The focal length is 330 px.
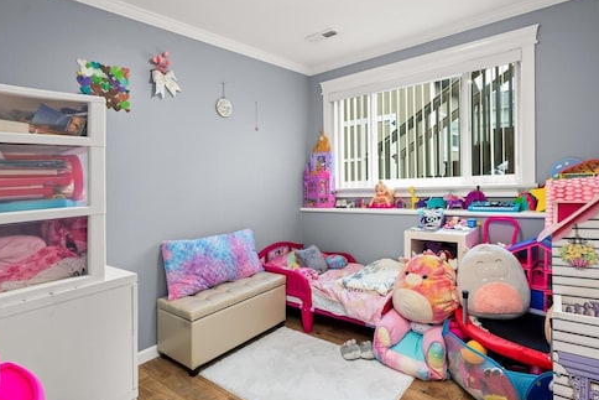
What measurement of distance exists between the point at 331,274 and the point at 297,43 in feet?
7.45

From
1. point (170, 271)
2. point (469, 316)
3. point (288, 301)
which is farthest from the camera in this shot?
point (288, 301)

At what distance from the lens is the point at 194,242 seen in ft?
9.16

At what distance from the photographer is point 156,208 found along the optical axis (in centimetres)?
273

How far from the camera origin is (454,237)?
8.26 feet

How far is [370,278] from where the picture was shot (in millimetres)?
2819

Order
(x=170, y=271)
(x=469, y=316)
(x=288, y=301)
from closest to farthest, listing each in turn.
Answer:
1. (x=469, y=316)
2. (x=170, y=271)
3. (x=288, y=301)

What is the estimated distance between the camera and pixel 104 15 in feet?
7.92

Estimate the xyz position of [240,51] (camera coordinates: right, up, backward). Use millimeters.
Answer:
(-565, 1462, -3211)

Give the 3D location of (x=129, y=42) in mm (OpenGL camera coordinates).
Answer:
(-1274, 1194, -2535)

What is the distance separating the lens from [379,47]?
3.25 metres

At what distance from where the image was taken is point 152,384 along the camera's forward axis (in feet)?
7.75

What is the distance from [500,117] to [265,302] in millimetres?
2564

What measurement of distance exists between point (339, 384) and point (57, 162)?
1958 mm

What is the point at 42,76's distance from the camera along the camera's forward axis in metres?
2.19

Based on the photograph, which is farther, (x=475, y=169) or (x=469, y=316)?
(x=475, y=169)

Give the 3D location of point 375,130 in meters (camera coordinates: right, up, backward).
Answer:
(0.86, 0.78, -3.59)

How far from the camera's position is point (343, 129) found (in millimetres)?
3832

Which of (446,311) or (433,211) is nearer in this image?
(446,311)

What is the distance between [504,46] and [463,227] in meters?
1.53

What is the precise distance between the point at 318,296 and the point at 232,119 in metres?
1.82

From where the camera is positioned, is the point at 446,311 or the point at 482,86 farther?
the point at 482,86

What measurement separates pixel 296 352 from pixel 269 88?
2533 mm
